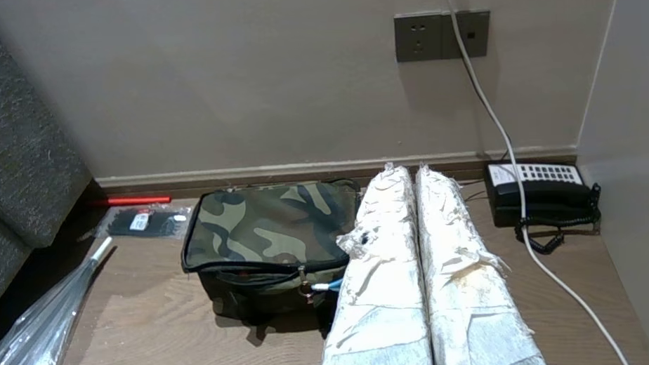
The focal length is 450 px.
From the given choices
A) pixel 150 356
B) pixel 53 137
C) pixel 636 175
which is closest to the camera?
pixel 636 175

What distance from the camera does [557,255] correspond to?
852 mm

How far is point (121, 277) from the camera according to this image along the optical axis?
101.8 cm

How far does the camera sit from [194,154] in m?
1.097

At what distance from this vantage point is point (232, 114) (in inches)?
39.84

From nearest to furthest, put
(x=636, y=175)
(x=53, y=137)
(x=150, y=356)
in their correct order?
(x=636, y=175), (x=150, y=356), (x=53, y=137)

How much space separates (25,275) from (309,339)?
0.667 metres

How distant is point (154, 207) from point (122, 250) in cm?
13.2

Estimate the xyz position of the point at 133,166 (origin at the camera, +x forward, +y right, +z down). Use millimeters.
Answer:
(1139, -451, -37)

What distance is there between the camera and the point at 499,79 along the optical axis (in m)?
0.888

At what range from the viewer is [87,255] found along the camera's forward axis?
1.079m

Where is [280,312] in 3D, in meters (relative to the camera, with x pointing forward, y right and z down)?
(0.845, -0.081, 0.244)

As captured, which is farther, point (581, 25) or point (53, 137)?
point (53, 137)

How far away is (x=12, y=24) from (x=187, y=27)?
32.2cm

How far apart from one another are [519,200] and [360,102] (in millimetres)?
387

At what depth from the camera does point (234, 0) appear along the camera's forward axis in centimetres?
84.2

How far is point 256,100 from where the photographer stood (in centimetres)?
98.0

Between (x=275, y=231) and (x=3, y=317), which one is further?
(x=3, y=317)

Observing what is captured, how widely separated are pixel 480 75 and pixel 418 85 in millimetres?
124

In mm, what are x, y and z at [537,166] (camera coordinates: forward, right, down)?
(971, 476, -36)

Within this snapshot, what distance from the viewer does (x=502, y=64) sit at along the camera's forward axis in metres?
0.867

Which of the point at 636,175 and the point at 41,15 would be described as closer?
the point at 636,175

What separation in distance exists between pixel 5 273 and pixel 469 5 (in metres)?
0.987
